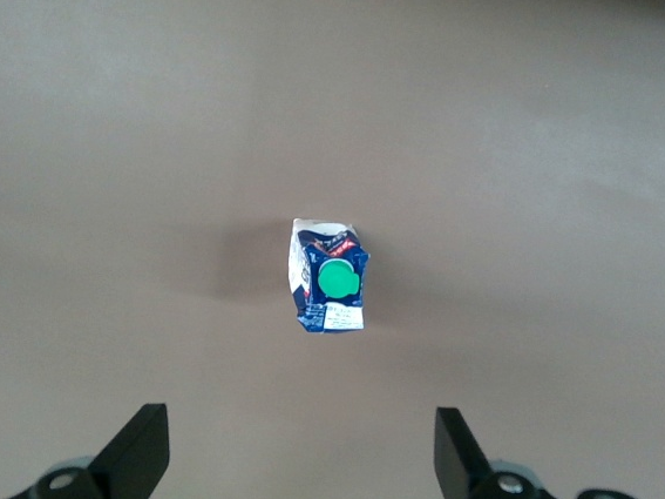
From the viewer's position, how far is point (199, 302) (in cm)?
59.1

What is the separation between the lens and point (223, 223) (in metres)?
0.573

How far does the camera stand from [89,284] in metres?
0.576

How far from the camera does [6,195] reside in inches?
21.54

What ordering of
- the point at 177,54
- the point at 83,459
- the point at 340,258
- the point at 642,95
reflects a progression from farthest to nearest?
the point at 83,459 > the point at 642,95 > the point at 177,54 > the point at 340,258

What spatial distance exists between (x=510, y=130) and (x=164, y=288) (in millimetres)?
487

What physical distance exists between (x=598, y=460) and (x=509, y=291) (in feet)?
1.053

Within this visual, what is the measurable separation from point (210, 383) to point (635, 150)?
0.647m

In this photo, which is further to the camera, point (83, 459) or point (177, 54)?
point (83, 459)

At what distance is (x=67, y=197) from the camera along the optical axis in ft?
1.814

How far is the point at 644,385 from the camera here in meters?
0.666

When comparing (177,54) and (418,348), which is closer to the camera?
(177,54)

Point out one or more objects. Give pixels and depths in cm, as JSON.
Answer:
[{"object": "round green cap", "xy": [338, 276], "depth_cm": 39.5}]

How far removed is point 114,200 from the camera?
55.7cm

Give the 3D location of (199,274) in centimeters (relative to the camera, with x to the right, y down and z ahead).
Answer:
(-17.0, 3.2, 58.4)

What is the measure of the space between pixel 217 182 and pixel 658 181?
584 mm

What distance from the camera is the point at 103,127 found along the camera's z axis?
0.540 metres

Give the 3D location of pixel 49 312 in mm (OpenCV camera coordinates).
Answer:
(-362, 81, 579)
